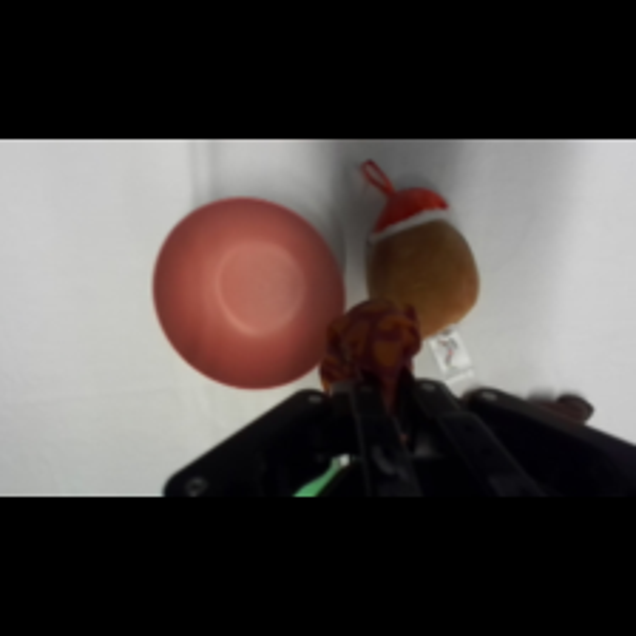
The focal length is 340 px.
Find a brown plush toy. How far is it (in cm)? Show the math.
Position in the image: (418, 259)
Opposite edges: (420, 190), (424, 340)
Apparent span = √((424 − 420)² + (340 − 190)²) = 150 px
Real span ≈ 13.2 cm
Distance = focal length × real span / apparent span = 340 × 13.2 / 150 = 29.9 cm
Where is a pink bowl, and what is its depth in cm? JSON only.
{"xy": [248, 293], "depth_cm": 36.6}
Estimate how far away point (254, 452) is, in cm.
9.1
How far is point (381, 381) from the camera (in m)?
0.13
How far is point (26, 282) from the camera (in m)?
0.38
